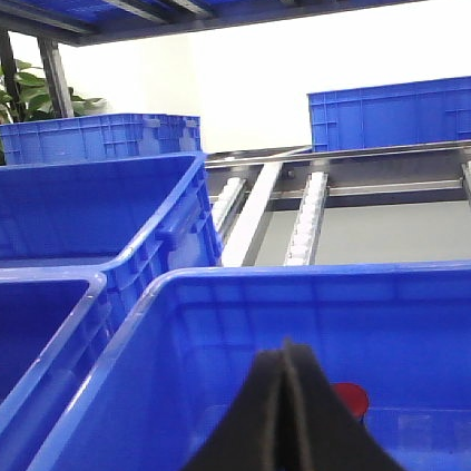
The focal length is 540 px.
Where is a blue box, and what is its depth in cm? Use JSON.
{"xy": [104, 137], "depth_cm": 154.7}
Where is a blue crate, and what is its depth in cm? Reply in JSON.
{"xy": [428, 111], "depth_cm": 134.7}
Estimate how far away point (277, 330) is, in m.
0.492
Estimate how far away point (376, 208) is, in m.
1.050
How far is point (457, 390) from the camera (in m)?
0.492
